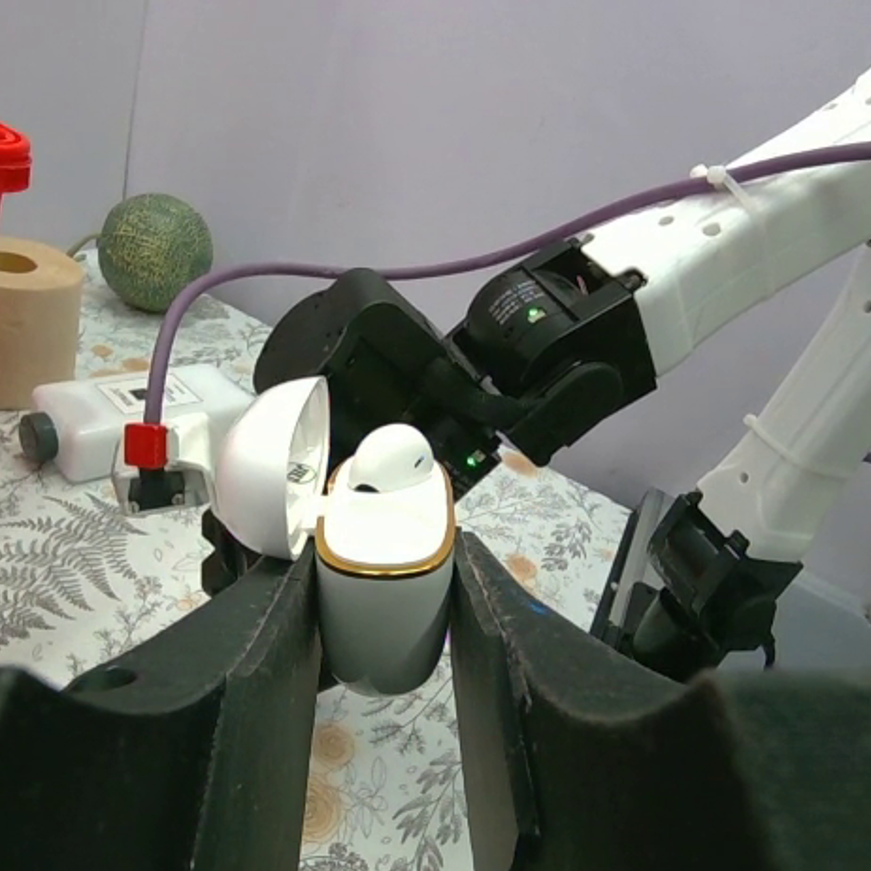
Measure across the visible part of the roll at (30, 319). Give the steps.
Actual size: about 13.6 cm
Opposite edges: (15, 409), (43, 246)
Apparent size = sqrt((43 - 15)^2 + (409 - 246)^2) = 165 px
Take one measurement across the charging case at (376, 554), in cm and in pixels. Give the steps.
Actual size: about 5.0 cm
Opposite edges: (259, 398), (443, 644)
Apparent size = sqrt((443 - 259)^2 + (644 - 398)^2) = 307 px
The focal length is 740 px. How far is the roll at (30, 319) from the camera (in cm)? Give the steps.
Depth = focal length * actual size / apparent size = 740 * 13.6 / 165 = 61.0 cm
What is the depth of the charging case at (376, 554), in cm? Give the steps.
Depth = focal length * actual size / apparent size = 740 * 5.0 / 307 = 12.1 cm
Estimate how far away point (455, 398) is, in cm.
31.6
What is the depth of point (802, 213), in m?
0.32
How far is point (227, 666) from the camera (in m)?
0.08
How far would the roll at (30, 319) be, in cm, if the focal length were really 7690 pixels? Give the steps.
Depth = focal length * actual size / apparent size = 7690 * 13.6 / 165 = 633.8 cm
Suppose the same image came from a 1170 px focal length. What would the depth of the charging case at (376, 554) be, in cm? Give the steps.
Depth = focal length * actual size / apparent size = 1170 * 5.0 / 307 = 19.1 cm
